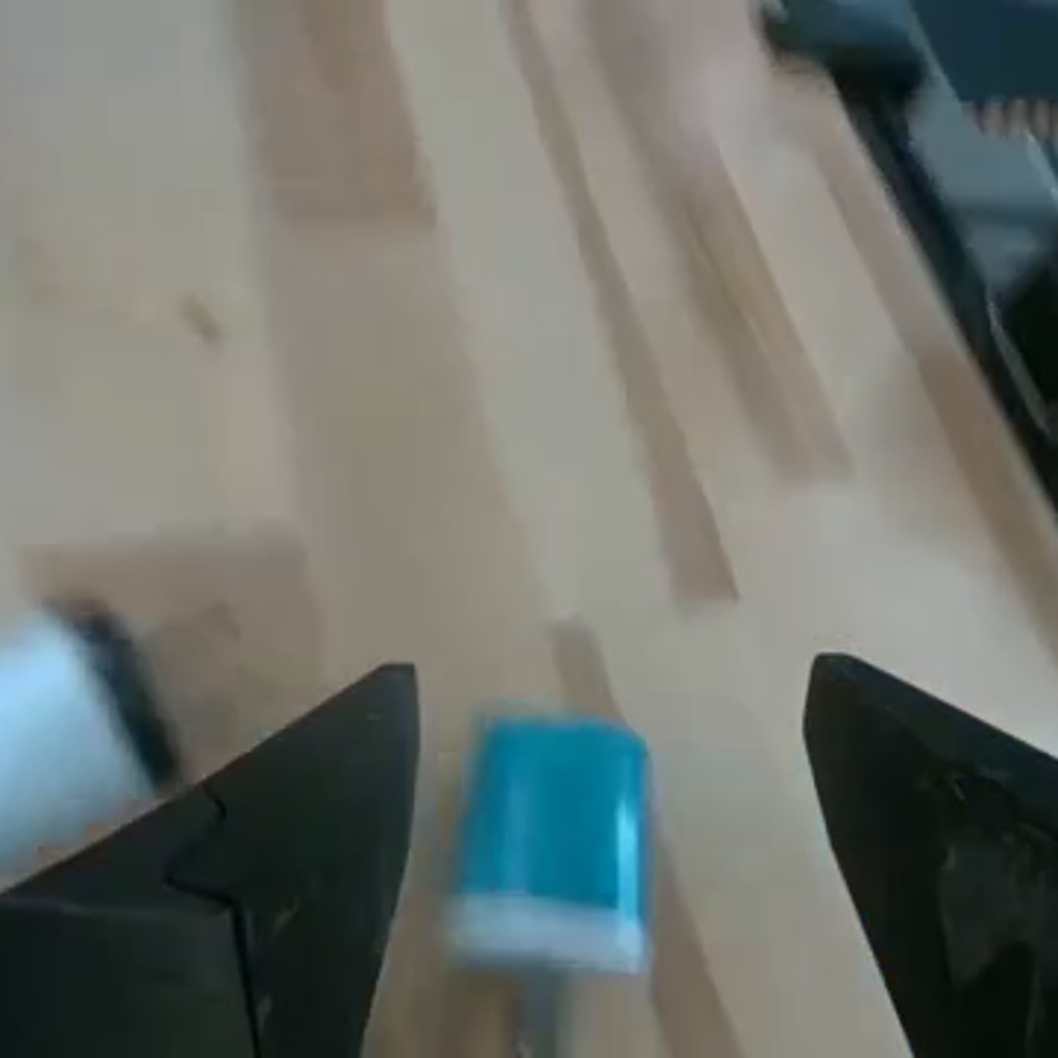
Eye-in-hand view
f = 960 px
Is the blue charger block more than 0.01 m in width? -> yes
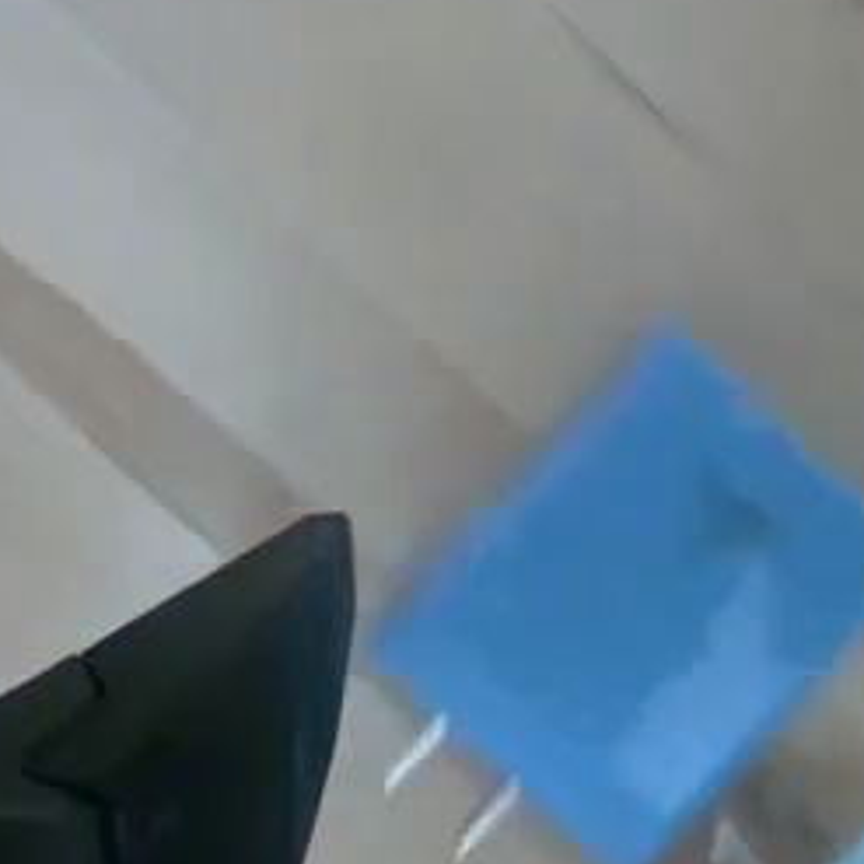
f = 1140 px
Is the blue block at <620, 627> more than 0.03 m in width? -> yes
